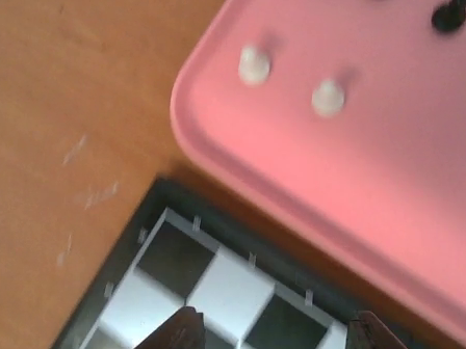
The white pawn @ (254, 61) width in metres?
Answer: Around 0.015 m across.
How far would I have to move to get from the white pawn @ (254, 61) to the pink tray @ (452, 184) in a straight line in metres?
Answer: Just about 0.114 m.
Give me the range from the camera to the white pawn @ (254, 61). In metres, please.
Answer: Looks like 0.203 m.
